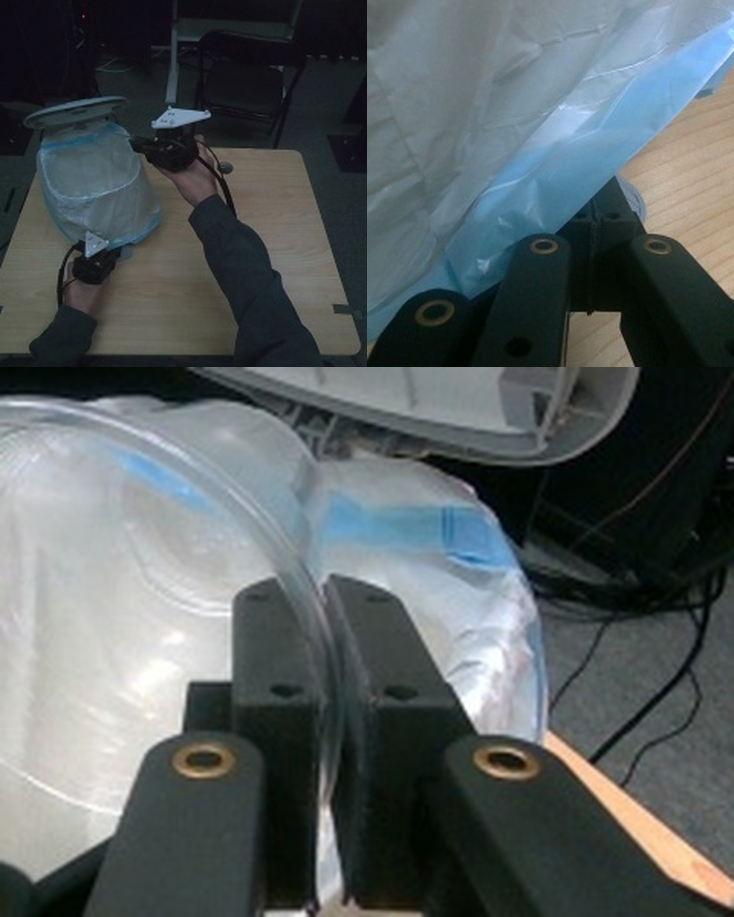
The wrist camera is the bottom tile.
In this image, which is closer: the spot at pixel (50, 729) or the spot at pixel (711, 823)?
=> The spot at pixel (50, 729)
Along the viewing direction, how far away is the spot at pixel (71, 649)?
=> About 17 centimeters
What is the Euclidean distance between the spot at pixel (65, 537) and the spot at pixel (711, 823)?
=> About 129 centimeters
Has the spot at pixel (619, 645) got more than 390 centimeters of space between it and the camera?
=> No
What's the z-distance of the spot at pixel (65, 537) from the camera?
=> About 17 centimeters
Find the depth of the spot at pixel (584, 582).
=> About 163 centimeters
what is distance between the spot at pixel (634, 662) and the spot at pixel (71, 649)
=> About 149 centimeters
